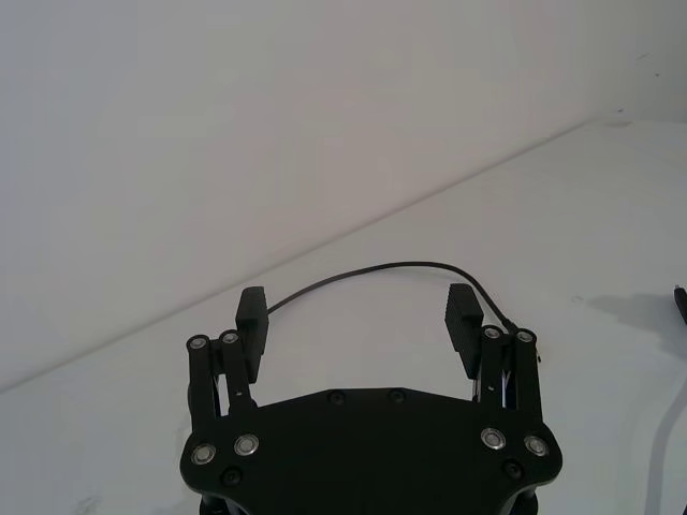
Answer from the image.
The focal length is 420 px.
- the surface at (482, 212) depth (from camera) (centimetres): 49.5
- farther from camera (the surface at (116, 445) vs the surface at (576, 244)): surface at (576, 244)
- deeper object, the surface at (543, 44) vs the surface at (312, 412): surface at (543, 44)
- estimated depth of the surface at (415, 317) (centimetres): 37.8
- distance from camera to the surface at (94, 307) (centimetres): 40.2
- point-to-point distance the surface at (116, 445)–the surface at (576, 244) (centimetres): 43.2
